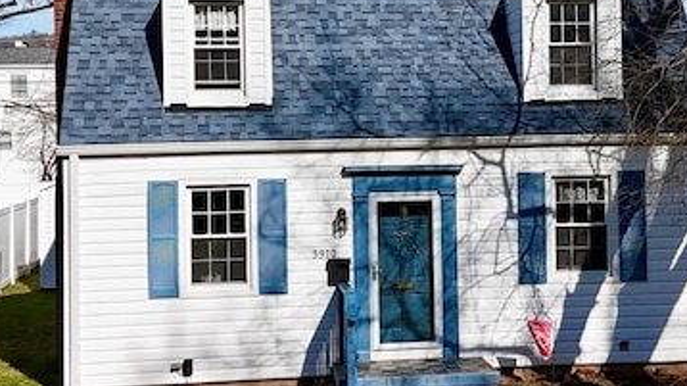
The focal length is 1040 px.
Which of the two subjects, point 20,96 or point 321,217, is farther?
point 20,96

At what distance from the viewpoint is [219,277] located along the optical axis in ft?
47.4

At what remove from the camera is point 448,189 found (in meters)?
14.6

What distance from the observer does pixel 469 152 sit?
14.6m

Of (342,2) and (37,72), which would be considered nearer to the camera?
(342,2)

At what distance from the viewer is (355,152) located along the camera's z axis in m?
14.5

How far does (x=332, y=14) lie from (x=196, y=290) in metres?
4.56

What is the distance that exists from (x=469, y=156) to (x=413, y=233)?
1.35 m

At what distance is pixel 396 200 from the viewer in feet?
47.9

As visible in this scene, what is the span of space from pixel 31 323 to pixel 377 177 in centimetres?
980

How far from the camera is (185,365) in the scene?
14.3 m

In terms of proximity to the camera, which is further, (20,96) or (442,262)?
(20,96)

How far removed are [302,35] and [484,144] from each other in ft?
10.4

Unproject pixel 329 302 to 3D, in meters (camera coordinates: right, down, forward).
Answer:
(-0.19, 1.50, 14.45)

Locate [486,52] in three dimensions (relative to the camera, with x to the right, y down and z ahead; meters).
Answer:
(2.13, -2.09, 15.38)

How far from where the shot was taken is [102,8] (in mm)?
15133

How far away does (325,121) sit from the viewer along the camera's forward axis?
14576 millimetres

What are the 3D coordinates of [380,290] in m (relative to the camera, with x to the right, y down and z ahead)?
(0.53, 1.38, 14.71)

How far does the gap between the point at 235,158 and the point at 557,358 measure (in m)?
5.32

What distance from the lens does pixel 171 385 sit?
564 inches

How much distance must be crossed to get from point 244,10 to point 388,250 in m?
3.93
